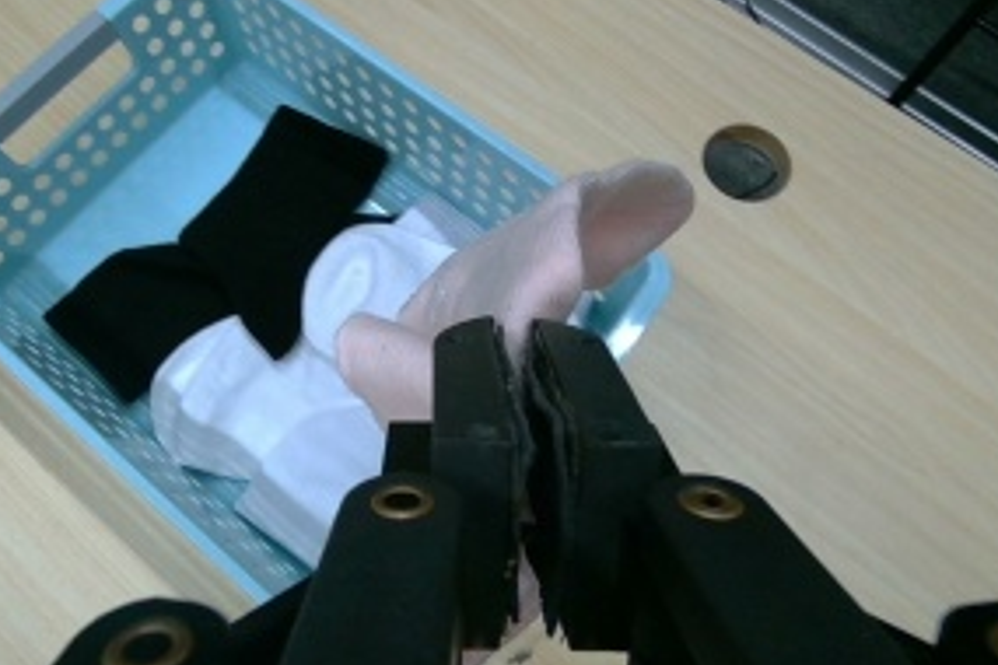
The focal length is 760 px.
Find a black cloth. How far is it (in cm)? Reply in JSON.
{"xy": [166, 288], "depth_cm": 39.8}
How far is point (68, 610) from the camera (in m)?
0.36
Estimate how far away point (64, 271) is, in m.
0.41
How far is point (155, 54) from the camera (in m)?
0.40
